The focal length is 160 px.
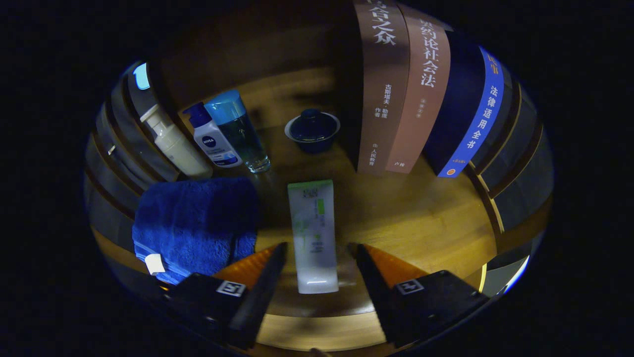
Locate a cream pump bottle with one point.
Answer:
(173, 144)

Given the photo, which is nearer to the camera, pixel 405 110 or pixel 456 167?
pixel 405 110

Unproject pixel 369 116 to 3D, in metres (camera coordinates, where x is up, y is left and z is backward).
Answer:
(0.070, -0.044, -0.128)

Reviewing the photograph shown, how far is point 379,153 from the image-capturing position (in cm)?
17.0

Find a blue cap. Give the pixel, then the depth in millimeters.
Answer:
(198,116), 145 millimeters

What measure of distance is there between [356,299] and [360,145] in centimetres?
18.5

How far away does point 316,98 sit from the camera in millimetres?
244

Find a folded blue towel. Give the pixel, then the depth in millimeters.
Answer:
[195, 223], 117 millimeters

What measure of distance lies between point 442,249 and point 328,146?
0.696 feet

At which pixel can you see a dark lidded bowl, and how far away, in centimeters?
(311,129), 18.9 centimeters

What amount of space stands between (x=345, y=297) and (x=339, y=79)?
0.339 metres

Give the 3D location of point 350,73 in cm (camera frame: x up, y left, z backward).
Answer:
(20.8, -4.8, -19.7)

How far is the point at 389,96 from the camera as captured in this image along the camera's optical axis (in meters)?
0.106

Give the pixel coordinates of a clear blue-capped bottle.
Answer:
(240, 131)

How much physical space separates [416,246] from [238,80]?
0.371 m

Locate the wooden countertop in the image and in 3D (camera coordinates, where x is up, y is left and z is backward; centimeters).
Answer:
(426, 223), at (-5.1, -12.4, -15.7)

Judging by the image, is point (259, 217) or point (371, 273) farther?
point (259, 217)

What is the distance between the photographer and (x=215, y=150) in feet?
0.655

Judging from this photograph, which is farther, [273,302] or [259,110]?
[259,110]

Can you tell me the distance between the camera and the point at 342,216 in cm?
17.7

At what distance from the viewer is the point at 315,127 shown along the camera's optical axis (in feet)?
0.621

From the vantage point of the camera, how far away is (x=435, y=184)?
185 mm

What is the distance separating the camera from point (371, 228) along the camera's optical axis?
164mm
